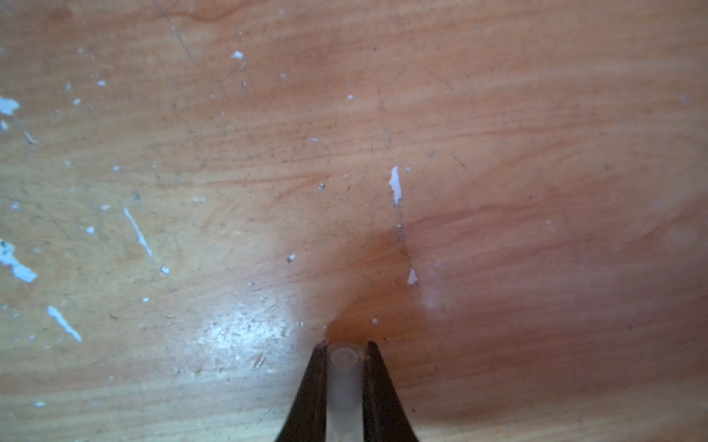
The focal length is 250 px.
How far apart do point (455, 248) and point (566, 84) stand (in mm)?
66

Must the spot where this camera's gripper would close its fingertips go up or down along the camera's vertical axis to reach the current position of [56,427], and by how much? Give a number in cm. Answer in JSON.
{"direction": "down", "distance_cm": 3.8}

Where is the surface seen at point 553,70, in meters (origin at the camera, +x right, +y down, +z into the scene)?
(0.073, -0.047, 0.087)

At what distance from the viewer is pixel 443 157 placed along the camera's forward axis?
0.09 metres

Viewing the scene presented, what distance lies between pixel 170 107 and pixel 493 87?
12.1 cm

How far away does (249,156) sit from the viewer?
0.314ft

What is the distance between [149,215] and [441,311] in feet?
0.40

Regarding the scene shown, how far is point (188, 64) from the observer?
94 millimetres

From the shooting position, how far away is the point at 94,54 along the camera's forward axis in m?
0.10

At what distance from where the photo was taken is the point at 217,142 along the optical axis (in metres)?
0.10

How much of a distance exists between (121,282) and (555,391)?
177 millimetres

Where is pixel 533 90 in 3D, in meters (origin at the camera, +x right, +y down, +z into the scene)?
(0.067, -0.041, 0.088)

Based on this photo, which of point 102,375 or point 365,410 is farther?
point 102,375

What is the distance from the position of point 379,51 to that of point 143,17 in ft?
0.30

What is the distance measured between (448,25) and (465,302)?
95 mm

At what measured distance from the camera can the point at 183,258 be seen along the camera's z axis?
3.93 inches

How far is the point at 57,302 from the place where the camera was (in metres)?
0.10

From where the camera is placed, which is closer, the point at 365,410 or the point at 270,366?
the point at 365,410

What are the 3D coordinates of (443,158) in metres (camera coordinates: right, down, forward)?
(0.036, -0.019, 0.091)

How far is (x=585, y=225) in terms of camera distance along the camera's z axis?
0.09m

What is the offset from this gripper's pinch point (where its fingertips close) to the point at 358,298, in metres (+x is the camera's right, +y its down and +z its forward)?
(0.006, -0.020, 0.002)

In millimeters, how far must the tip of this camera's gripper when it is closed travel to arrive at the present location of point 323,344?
9

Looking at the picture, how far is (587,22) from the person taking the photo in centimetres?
8.5

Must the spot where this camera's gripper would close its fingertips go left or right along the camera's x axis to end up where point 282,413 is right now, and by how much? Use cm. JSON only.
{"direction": "left", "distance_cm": 2.5}
